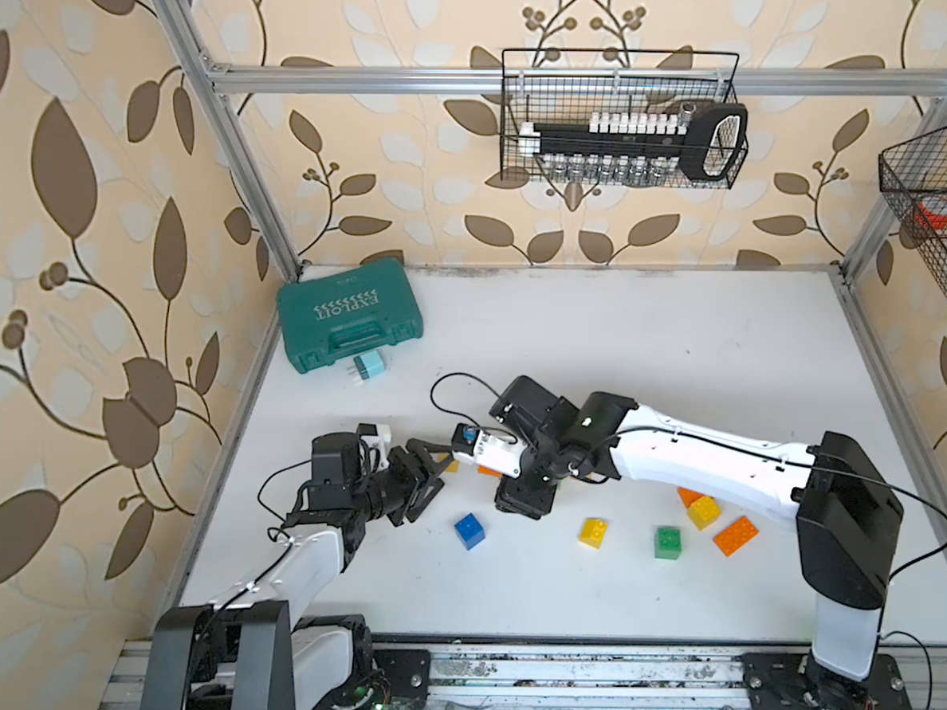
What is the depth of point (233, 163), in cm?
103.3
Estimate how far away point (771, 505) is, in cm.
49.0
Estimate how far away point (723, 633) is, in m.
0.80
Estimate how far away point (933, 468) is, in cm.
99.8
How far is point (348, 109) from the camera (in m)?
0.99
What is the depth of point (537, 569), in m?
0.86
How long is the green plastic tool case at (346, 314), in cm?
24.9
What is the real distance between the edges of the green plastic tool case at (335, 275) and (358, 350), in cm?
16.5
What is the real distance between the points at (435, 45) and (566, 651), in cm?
89.8
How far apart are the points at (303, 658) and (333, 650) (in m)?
0.07
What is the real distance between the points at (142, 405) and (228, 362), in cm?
21.7
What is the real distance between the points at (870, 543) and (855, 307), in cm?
85.2
